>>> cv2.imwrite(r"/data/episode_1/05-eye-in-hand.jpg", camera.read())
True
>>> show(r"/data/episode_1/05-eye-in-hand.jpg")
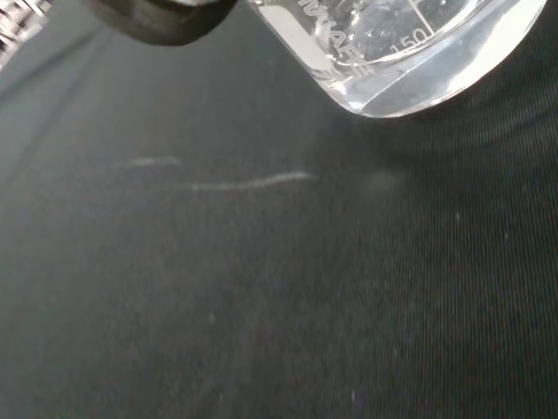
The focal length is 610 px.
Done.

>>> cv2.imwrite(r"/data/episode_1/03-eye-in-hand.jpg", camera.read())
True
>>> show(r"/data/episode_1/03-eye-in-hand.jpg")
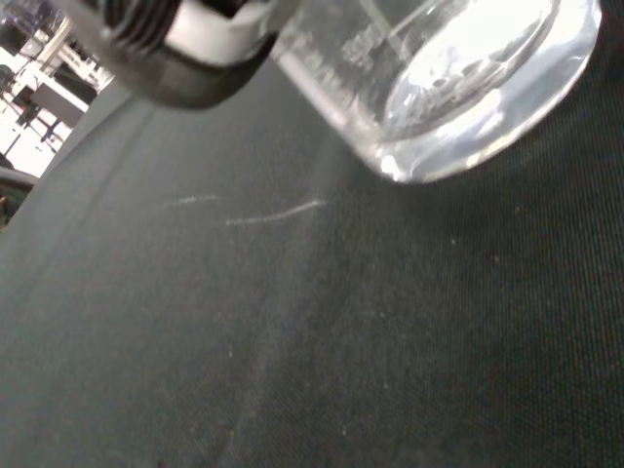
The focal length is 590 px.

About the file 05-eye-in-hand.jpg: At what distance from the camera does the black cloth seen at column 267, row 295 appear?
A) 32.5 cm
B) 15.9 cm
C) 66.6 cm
B
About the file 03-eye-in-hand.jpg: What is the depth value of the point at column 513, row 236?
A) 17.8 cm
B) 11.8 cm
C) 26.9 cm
B
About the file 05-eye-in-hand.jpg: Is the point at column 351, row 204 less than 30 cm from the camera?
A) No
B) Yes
B
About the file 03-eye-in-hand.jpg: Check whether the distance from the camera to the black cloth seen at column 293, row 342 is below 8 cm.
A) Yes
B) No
B
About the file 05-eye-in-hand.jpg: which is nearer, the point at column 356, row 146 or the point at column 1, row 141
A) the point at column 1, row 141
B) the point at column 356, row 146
B
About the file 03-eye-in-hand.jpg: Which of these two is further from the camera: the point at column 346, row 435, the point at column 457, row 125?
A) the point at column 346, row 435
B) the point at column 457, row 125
B
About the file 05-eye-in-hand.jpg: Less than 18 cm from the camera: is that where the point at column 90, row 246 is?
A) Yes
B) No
B
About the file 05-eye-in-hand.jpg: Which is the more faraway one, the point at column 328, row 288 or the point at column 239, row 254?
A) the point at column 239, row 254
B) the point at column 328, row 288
A
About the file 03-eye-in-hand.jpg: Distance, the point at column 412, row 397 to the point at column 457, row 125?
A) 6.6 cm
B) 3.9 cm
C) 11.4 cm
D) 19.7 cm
A
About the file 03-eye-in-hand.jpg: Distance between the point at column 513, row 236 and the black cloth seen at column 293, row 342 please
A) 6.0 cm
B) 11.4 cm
A
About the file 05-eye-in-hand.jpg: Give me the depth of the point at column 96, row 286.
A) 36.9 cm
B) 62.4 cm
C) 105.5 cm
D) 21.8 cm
D
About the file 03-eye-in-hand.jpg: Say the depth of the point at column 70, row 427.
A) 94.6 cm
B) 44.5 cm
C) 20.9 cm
C
